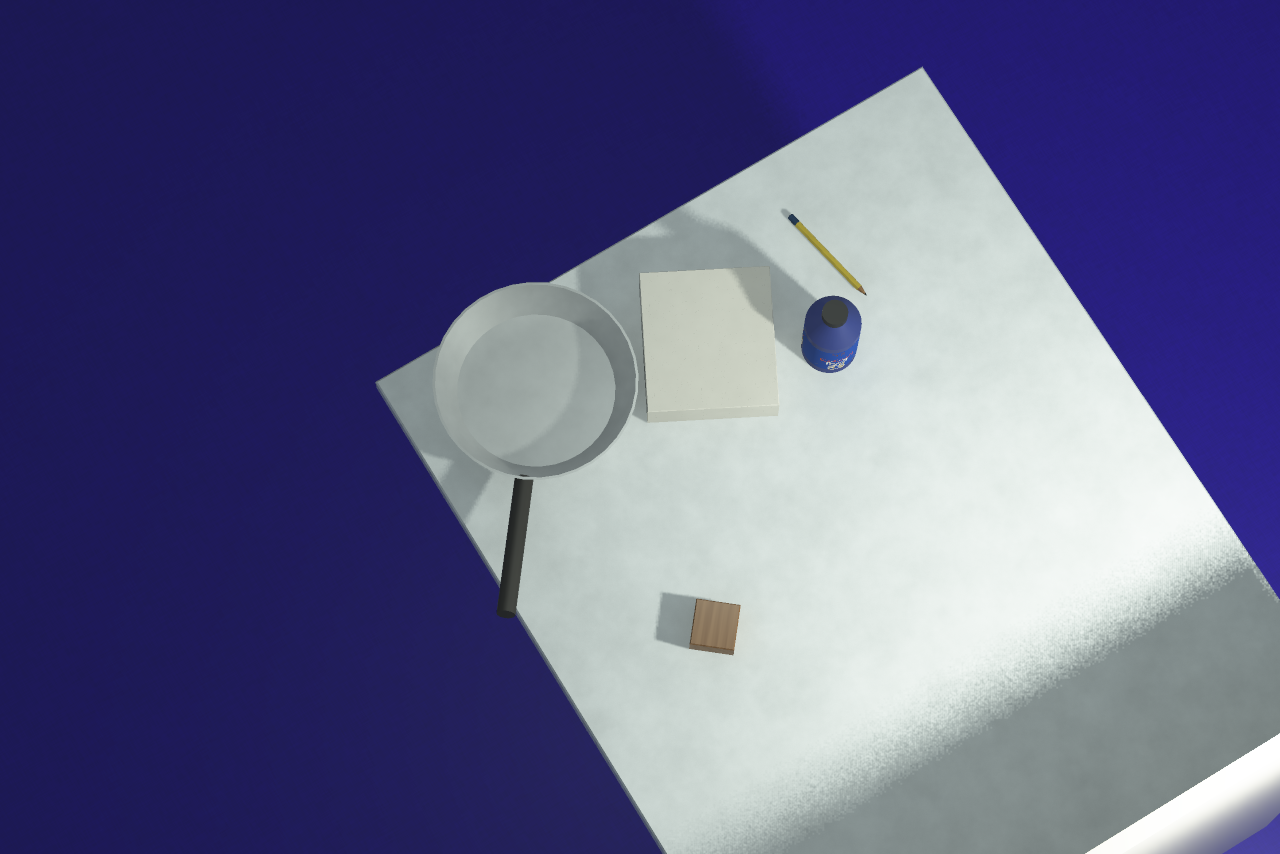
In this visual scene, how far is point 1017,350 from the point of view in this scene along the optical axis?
4374mm

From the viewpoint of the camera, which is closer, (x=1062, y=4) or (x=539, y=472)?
(x=539, y=472)

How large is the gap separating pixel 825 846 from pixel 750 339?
59.5 centimetres

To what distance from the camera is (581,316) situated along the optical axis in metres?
4.365

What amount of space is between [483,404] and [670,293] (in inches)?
10.04

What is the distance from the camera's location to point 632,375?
14.187 ft

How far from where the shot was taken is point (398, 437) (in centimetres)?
510.1

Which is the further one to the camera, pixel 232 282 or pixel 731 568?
pixel 232 282

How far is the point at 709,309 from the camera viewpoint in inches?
170.76

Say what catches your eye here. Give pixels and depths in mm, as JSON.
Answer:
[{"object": "pencil", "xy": [826, 253], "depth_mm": 4398}, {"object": "bottle", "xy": [831, 334], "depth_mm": 4262}]

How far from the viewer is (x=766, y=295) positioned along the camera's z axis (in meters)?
4.342

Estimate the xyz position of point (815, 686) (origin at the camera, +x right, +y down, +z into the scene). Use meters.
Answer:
(0.202, 0.298, 4.265)

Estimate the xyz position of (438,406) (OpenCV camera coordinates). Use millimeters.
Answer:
(-234, -24, 4307)

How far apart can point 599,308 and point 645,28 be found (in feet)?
3.339

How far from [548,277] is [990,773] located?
4.017ft

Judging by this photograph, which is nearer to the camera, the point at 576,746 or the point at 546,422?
the point at 546,422

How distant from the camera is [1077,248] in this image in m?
5.178

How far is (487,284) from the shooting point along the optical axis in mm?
5161
